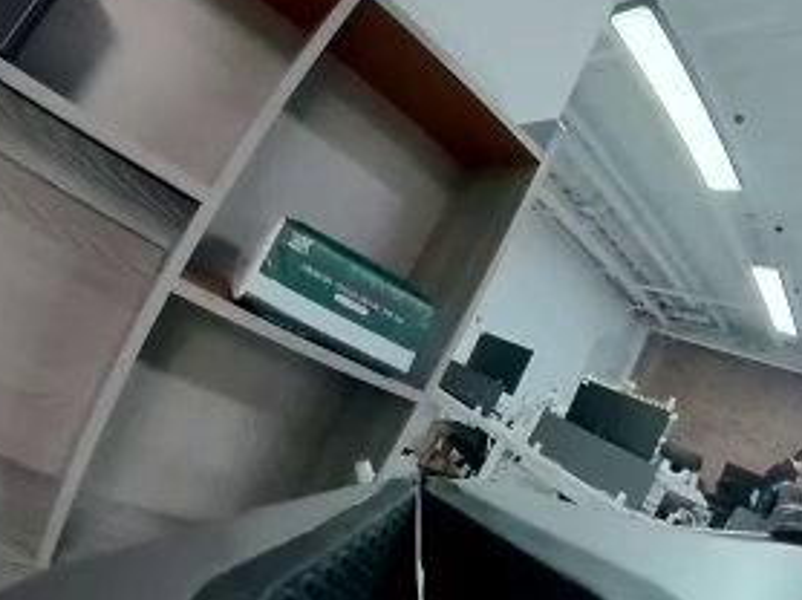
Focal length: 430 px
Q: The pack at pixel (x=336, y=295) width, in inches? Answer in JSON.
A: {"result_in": 3.1}
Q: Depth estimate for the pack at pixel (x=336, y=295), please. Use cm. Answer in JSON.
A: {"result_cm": 34.1}
